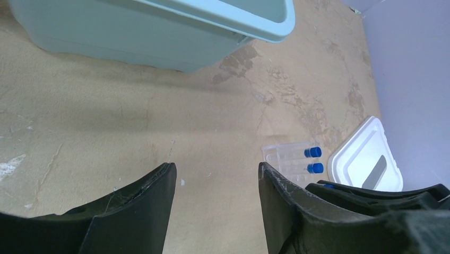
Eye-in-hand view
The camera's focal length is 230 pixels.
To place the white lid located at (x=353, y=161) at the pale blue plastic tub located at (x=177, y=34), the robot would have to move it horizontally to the left in the image.
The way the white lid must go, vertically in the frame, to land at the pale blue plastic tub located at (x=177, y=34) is up.
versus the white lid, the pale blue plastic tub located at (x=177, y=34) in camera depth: closer
